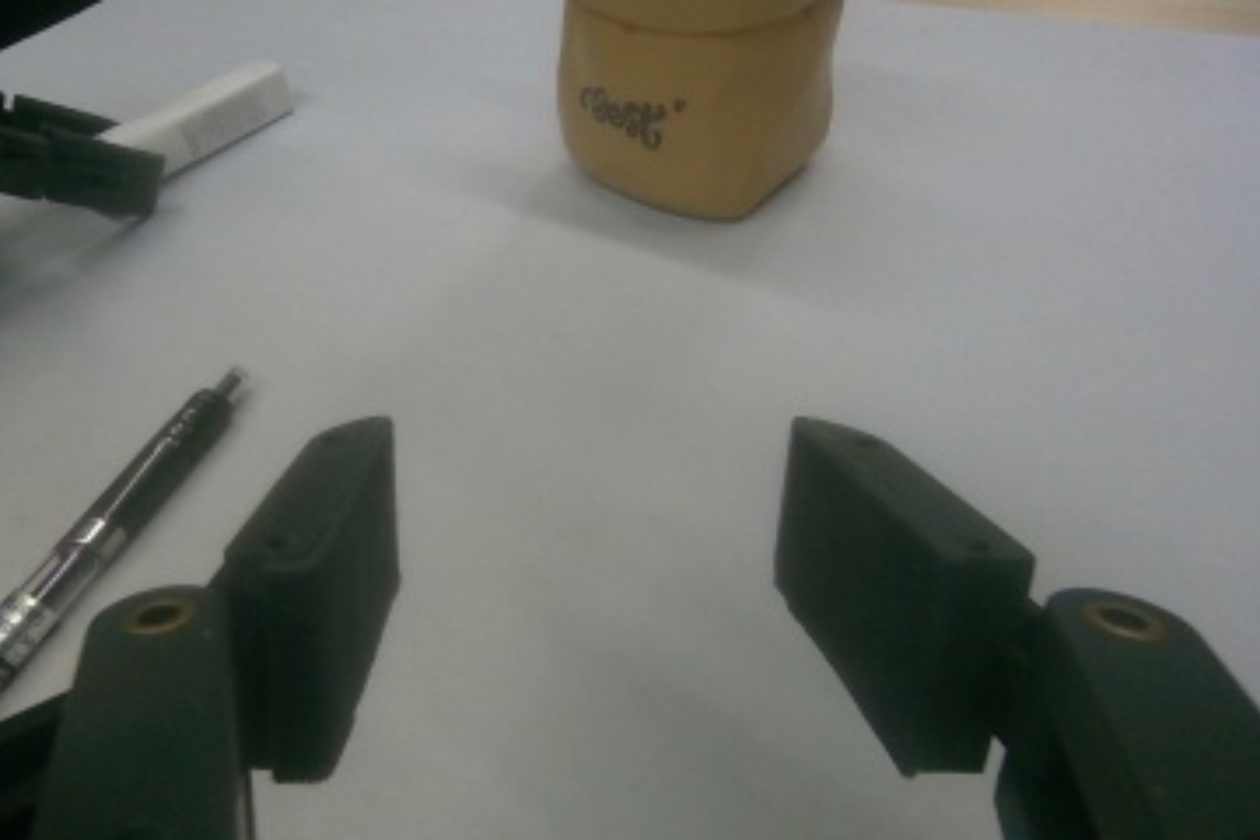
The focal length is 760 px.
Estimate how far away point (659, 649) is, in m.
0.149
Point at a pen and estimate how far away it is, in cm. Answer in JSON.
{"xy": [99, 533], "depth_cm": 17.8}
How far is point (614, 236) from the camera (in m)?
0.240
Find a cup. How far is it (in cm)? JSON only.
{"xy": [698, 106], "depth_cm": 20.7}
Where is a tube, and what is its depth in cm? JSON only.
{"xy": [211, 106], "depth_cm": 30.7}
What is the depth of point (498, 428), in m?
0.193
